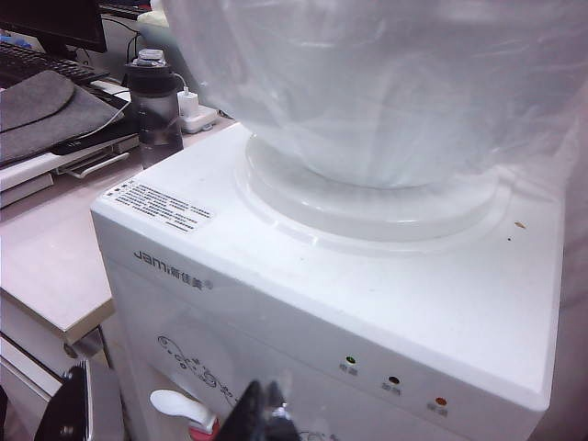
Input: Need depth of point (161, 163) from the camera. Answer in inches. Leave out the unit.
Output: 13.4
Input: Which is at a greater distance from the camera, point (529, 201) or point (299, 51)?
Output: point (529, 201)
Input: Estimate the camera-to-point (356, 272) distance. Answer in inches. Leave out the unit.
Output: 9.7
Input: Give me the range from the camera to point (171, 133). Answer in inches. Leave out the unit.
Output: 27.4
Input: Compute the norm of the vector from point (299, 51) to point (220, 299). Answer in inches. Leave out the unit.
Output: 6.0
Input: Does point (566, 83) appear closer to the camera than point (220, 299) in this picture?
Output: yes
